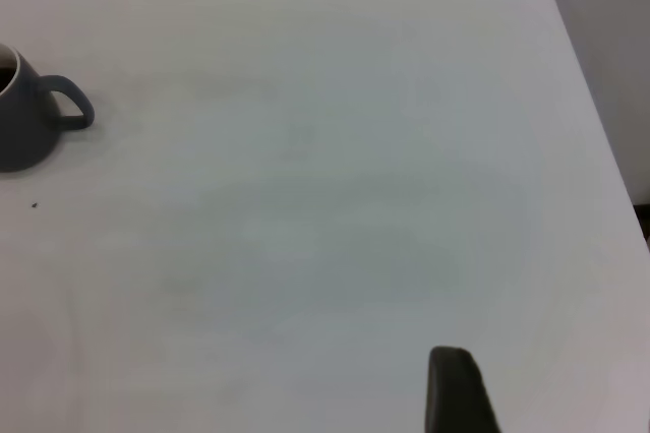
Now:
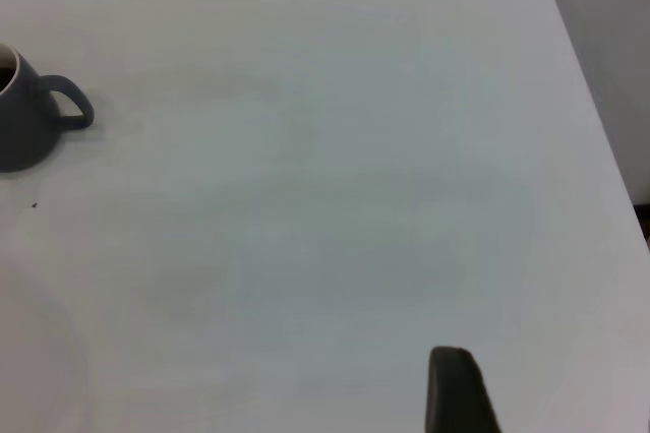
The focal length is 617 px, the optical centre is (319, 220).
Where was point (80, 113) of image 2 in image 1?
[81, 113]
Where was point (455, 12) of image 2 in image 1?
[454, 13]
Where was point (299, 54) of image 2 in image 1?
[299, 54]
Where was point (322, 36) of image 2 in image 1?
[322, 36]
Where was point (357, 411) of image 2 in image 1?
[356, 410]
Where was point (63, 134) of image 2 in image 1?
[63, 134]
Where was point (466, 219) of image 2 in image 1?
[465, 218]
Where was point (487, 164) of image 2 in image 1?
[486, 164]
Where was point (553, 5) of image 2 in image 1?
[553, 5]
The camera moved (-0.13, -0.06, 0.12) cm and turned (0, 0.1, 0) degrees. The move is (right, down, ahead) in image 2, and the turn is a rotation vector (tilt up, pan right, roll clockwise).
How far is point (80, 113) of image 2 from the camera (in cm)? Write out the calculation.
In image 1: (81, 113)
Lens distortion: small
Corrected for the turn = (81, 113) rotated by (0, -0.1, 0) degrees = (80, 113)
Disparity in x = 80 − 80 = 0 px, too small to triangulate
Depth by eye ≈ 59.2 cm
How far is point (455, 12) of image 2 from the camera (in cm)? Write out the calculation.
In image 1: (454, 13)
Lens distortion: small
Corrected for the turn = (454, 13) rotated by (0, -0.1, 0) degrees = (453, 13)
Disparity in x = 453 − 455 = -2 px, too small to triangulate
Depth by eye ≈ 66.8 cm
